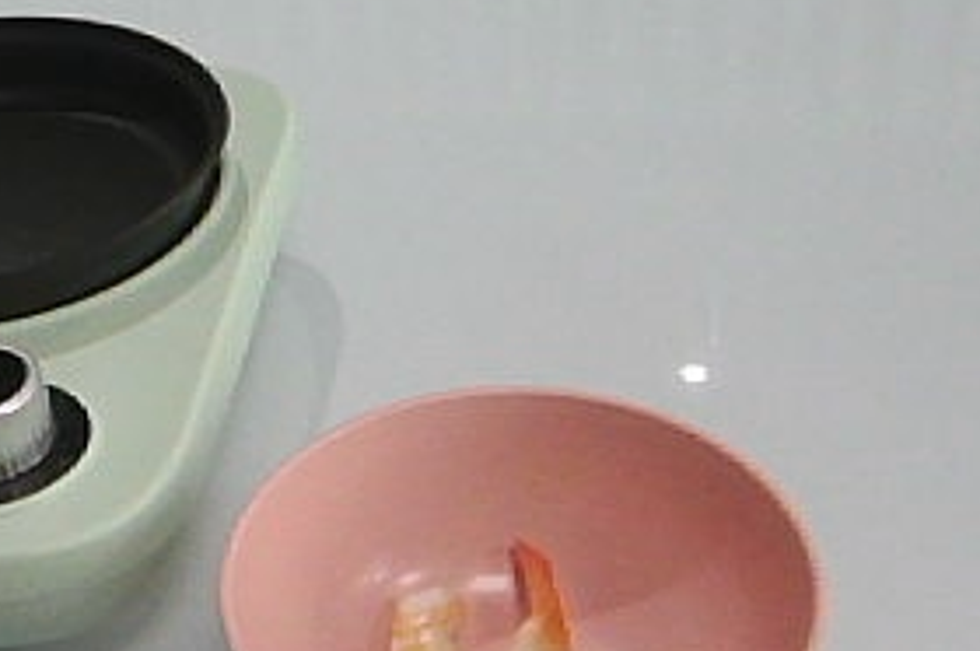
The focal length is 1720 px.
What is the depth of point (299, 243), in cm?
60.6
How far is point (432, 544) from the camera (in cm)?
43.0
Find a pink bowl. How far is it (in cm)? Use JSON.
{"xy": [680, 558], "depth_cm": 41.5}
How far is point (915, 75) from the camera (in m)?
0.68
